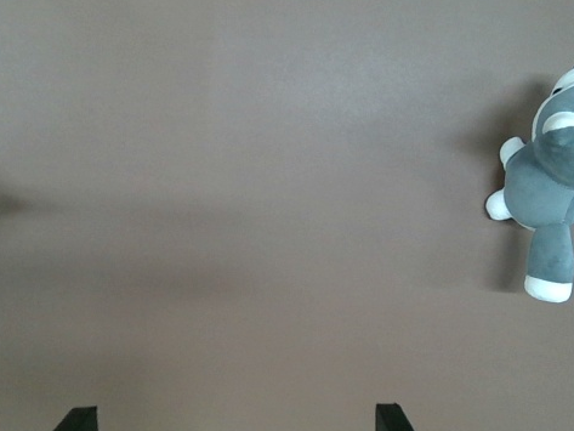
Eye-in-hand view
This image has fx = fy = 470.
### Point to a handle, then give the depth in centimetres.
Not in this picture

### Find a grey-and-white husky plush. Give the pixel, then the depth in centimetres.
(569, 165), 52 cm

